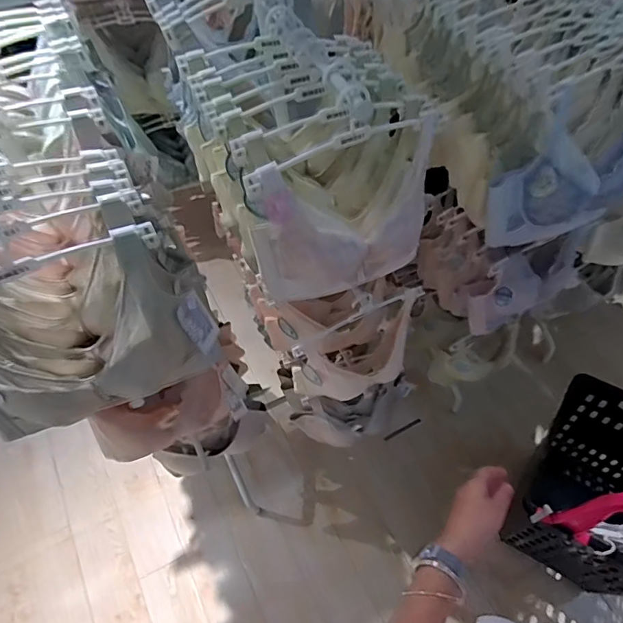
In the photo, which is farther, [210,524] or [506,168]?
[210,524]

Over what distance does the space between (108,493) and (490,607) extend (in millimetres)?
1235

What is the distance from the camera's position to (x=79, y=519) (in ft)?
4.90

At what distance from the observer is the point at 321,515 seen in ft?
4.60

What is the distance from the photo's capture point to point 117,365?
535 millimetres

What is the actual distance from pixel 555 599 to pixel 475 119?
4.236 feet

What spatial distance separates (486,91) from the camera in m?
0.71

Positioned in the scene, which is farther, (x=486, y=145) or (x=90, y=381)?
(x=486, y=145)

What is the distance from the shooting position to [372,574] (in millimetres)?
1303

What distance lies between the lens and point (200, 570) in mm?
1372

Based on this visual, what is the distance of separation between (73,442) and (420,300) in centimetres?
127.1

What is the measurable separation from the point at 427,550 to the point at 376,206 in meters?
0.44

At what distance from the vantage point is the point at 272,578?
1.33m

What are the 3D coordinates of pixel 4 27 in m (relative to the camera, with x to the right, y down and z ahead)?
(-0.453, -0.420, 0.782)

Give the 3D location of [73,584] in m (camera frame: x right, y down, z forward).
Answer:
(-0.711, 0.827, 1.399)

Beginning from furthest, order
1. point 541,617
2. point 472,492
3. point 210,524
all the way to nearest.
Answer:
point 210,524 > point 541,617 > point 472,492

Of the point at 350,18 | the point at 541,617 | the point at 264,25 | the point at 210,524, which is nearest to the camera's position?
the point at 264,25

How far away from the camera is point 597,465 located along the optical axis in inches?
50.11

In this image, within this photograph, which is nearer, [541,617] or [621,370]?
[541,617]

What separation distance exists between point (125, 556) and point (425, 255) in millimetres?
1260

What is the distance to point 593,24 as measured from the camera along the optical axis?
2.157 feet

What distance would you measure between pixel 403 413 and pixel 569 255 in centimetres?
82.5

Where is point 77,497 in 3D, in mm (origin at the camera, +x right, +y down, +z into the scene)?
(-754, 611, 1537)
